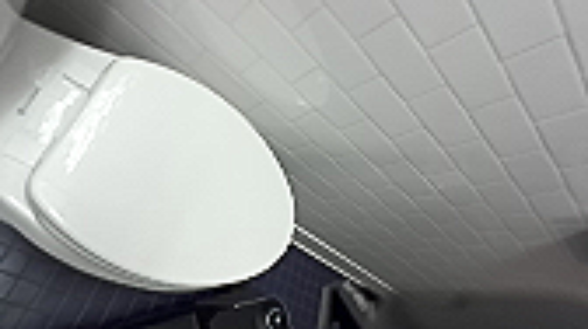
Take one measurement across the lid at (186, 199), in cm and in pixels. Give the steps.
Real size ≈ 39.9 cm
Edges: (79, 120), (271, 262)
Apparent size = √((271 - 79)² + (262 - 120)²) = 239 px
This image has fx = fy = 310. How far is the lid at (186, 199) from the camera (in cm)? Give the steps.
Depth = focal length · real size / apparent size = 310 · 39.9 / 239 = 51.8 cm
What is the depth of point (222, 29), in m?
0.538
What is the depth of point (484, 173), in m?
0.659
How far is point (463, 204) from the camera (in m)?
0.772
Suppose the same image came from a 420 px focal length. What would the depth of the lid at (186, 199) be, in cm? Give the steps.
Depth = focal length · real size / apparent size = 420 · 39.9 / 239 = 70.1 cm
